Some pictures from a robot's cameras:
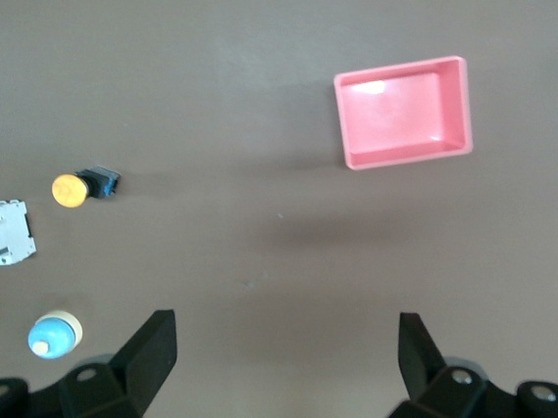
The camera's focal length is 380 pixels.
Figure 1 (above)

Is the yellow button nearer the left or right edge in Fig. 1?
left
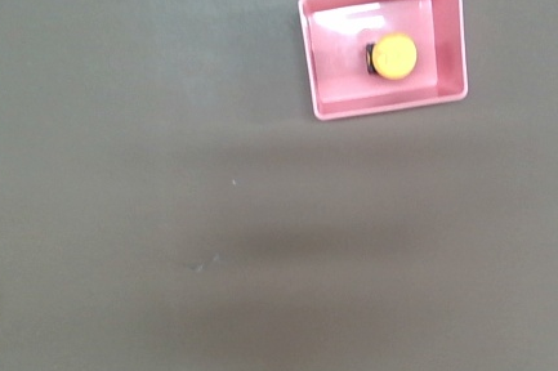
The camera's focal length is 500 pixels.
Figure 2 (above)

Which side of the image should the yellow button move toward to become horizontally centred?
left
